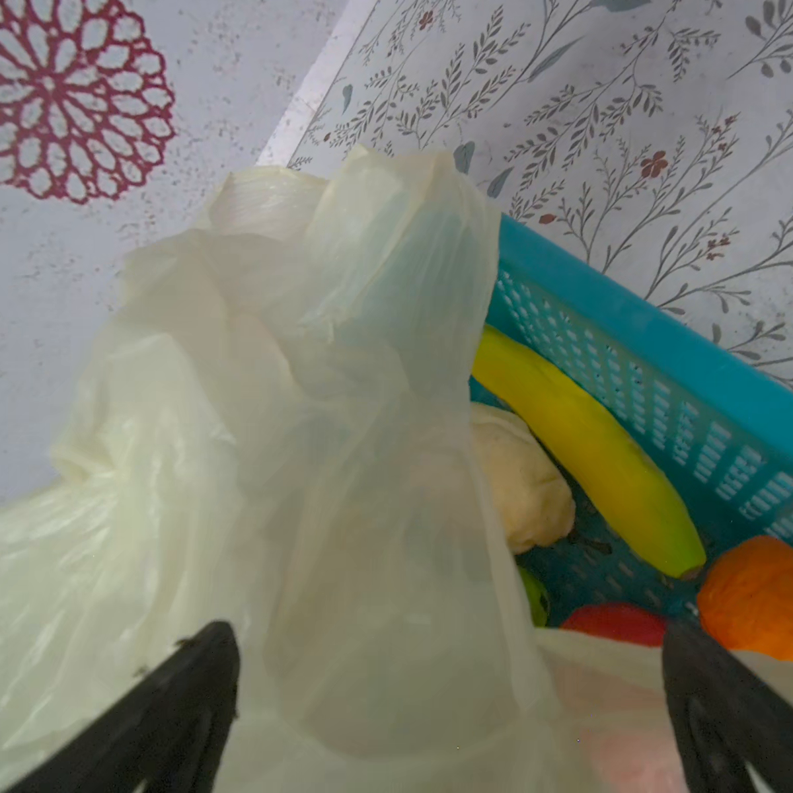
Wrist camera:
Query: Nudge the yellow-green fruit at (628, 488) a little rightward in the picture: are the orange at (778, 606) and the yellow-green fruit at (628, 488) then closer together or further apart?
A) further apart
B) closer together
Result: B
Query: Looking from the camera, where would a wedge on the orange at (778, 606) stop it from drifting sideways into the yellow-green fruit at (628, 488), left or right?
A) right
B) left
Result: B
